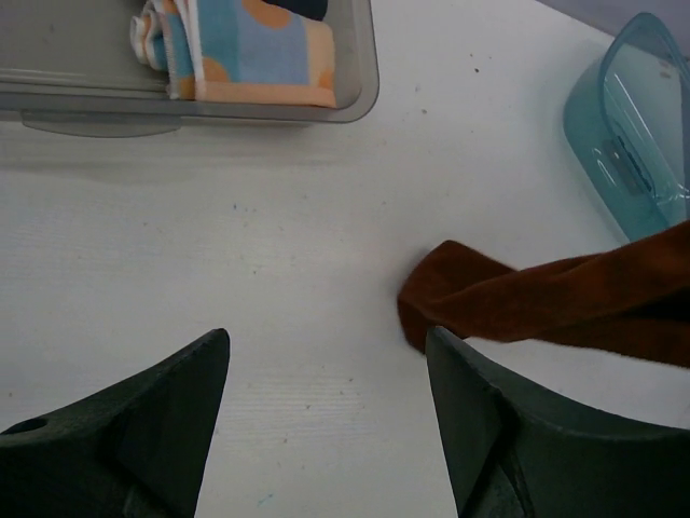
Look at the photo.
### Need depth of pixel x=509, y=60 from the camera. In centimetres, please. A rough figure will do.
Its depth is about 56 centimetres.

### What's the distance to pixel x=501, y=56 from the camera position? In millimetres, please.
The depth is 550 millimetres.

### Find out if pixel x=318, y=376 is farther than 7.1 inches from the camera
Yes

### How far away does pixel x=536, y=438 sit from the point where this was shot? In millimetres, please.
Depth: 66 millimetres.

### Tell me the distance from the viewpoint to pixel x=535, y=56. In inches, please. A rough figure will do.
Maybe 23 inches.

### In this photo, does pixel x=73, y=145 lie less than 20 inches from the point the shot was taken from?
Yes

